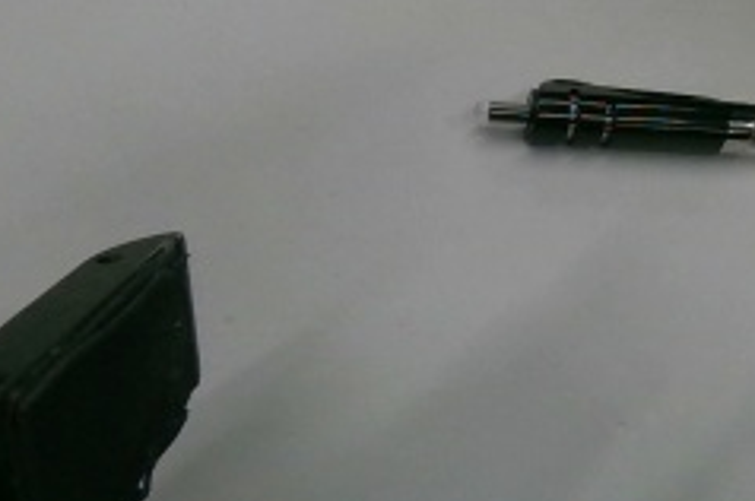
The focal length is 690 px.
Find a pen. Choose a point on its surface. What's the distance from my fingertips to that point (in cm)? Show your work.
Where the fingertips would meet: at (487, 264), depth ≈ 11.4 cm
Pen: at (578, 115), depth ≈ 14.9 cm
Ahead = object depth - fingertip depth = 14.9 - 11.4 = 3.5 cm
Right of the fingertips ≈ 2.3 cm
Down from the fingertips ≈ -3.0 cm
Straight-line distance = √(ahead² + right² + down²) = √(3.5² + 2.3² + (-3.0)²) = 5.2 cm
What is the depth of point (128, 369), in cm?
7.7
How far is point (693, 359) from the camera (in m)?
0.129
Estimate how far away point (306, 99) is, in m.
0.156
